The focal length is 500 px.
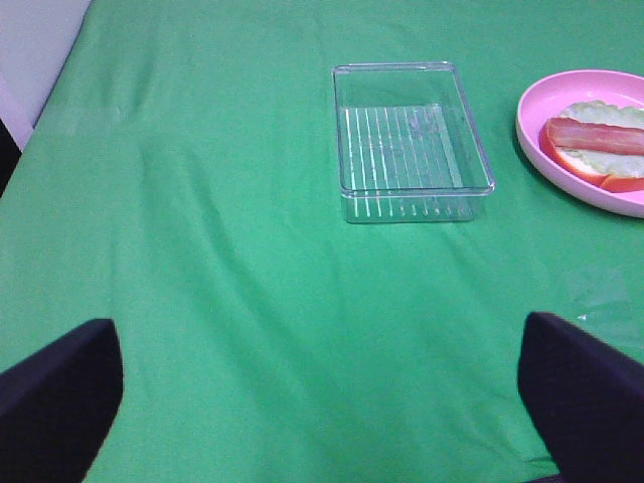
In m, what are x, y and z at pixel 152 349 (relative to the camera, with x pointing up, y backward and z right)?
(-0.100, -0.383, -0.129)

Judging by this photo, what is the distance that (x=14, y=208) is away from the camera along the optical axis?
1.554 ft

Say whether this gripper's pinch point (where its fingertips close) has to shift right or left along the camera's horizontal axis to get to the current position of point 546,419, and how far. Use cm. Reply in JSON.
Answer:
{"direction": "right", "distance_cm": 5.0}

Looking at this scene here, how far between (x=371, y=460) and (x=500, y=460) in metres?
0.086

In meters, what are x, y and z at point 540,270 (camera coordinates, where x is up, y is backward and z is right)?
(-0.044, -0.431, 0.190)

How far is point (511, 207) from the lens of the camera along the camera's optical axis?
0.477m

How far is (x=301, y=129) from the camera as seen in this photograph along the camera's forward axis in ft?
1.798

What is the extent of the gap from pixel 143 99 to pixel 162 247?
0.732 ft

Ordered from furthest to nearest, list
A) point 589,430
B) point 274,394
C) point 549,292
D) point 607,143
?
point 607,143
point 549,292
point 274,394
point 589,430

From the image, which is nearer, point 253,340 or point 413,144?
point 253,340

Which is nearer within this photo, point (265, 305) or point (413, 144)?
point (265, 305)

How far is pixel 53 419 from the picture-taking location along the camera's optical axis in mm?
92

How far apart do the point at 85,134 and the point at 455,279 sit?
412mm

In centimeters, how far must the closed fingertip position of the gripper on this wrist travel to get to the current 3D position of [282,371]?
26.6

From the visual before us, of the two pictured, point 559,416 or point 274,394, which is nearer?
point 559,416

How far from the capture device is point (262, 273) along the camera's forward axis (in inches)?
16.81

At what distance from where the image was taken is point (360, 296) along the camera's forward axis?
0.413 m

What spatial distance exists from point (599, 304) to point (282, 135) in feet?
1.118

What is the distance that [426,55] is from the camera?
0.640 meters

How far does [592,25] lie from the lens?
0.685m

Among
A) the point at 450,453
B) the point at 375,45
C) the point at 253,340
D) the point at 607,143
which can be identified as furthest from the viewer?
the point at 375,45

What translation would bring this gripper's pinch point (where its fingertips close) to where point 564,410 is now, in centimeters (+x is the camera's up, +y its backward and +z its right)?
(-0.8, 1.7, 5.0)

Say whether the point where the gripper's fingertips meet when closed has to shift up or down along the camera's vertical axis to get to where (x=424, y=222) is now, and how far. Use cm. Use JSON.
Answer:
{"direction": "up", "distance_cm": 2.9}

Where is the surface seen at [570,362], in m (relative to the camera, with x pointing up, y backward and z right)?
(-0.029, -0.101, 0.050)

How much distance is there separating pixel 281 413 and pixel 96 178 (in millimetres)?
302

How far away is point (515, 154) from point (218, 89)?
0.345 m

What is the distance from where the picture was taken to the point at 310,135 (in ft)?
1.779
